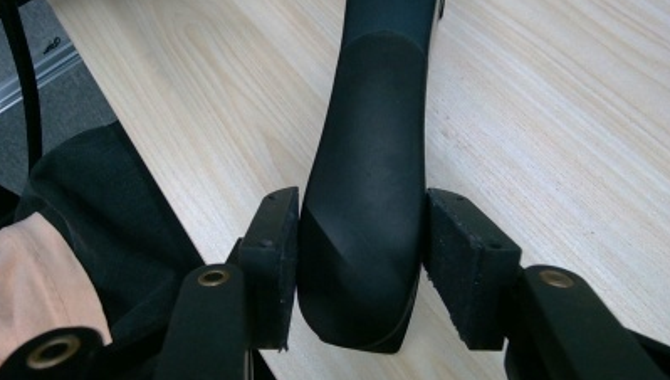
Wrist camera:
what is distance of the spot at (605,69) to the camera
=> 20.1 cm
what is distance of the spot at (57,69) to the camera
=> 120.4 cm
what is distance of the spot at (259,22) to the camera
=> 24.2 cm
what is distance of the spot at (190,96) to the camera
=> 23.0 cm
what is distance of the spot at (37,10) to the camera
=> 131.0 cm
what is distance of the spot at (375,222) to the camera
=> 9.5 cm
